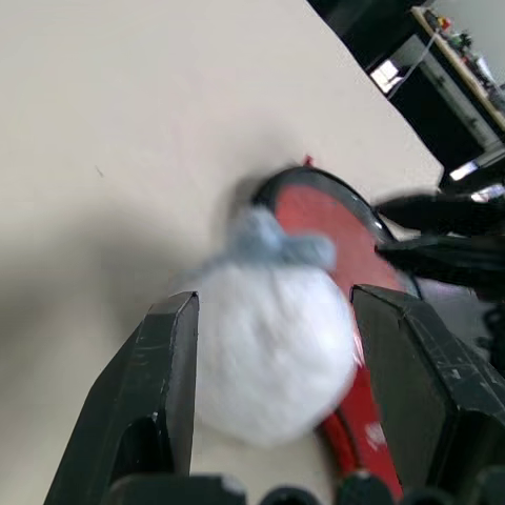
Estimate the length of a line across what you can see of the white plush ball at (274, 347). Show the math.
Physical size ≈ 6.6 cm
Edge pixels: (272, 266), (278, 443)
Apparent size = √((278 - 272)² + (443 - 266)²) = 177 px
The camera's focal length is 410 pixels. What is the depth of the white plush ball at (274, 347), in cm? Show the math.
Distance = focal length · physical size / apparent size = 410 · 6.6 / 177 = 15.3 cm
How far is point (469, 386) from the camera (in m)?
0.064
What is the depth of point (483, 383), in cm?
6.4
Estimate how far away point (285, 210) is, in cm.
27.8
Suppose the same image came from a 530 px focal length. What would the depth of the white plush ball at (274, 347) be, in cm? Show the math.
Distance = focal length · physical size / apparent size = 530 · 6.6 / 177 = 19.8 cm
